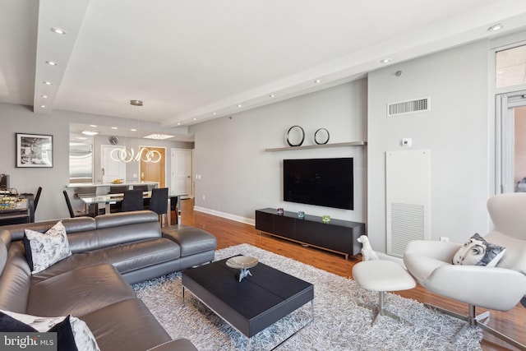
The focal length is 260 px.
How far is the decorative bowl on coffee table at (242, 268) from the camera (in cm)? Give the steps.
Endpoints: (237, 277), (258, 262)
True span ≈ 23.4 cm
Apparent span = √((258 - 237)² + (277 - 262)²) = 26 px
Distance = focal length · true span / apparent span = 260 · 23.4 / 26 = 234.0 cm
